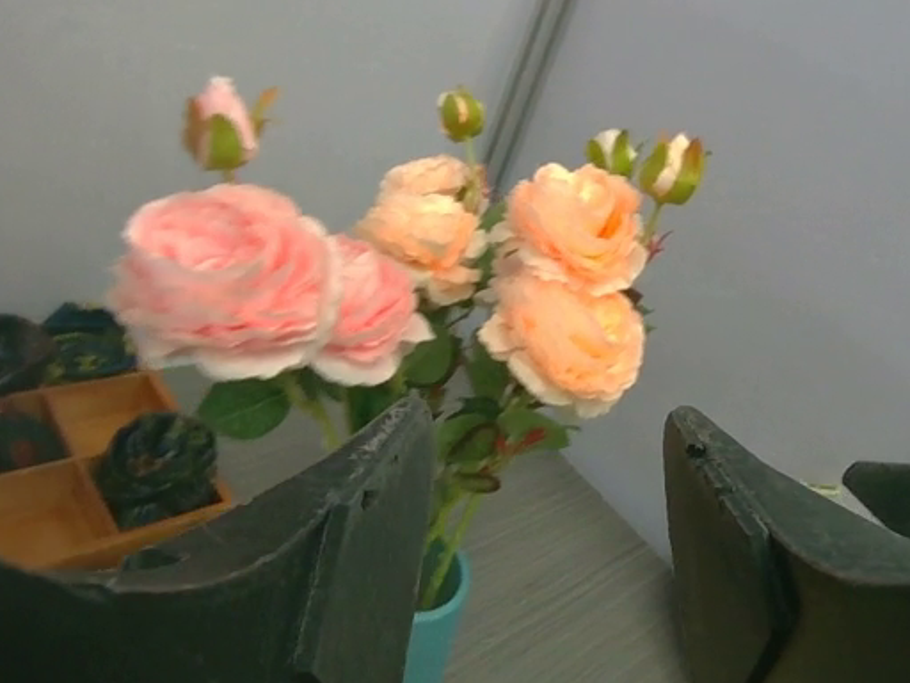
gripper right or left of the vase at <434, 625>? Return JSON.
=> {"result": "right"}
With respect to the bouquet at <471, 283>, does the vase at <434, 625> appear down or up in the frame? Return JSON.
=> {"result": "down"}
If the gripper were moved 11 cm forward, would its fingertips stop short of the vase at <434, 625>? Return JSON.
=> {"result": false}
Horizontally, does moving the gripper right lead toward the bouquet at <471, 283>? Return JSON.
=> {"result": false}
